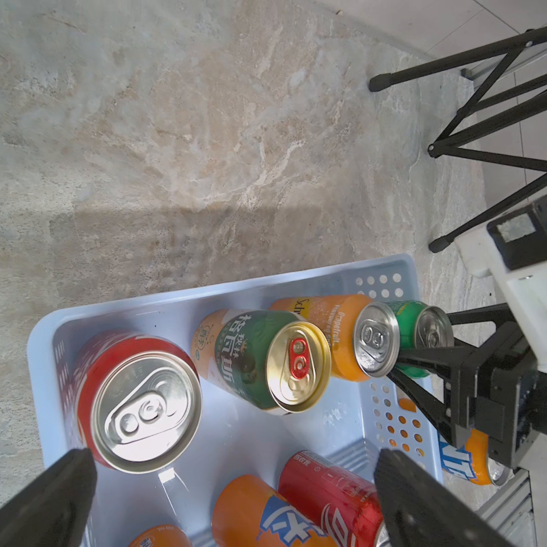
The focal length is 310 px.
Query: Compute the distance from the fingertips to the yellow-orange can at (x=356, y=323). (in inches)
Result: That's about 6.0in.
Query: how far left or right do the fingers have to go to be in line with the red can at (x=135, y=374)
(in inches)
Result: About 1.9in to the left.
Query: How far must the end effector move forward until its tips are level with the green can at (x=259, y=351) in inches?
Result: Close to 3.4in.
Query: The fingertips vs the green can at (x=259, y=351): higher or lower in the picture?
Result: In the picture, the fingertips appear lower than the green can at (x=259, y=351).
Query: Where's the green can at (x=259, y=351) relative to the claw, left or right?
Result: My answer: right.
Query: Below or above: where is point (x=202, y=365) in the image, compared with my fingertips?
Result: In the image, point (x=202, y=365) is above the fingertips.
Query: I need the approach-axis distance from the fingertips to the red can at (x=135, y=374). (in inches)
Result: 1.9in.
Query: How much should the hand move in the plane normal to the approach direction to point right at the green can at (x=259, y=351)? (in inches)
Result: Move the gripper 0.6in to the right and 1.1in down.
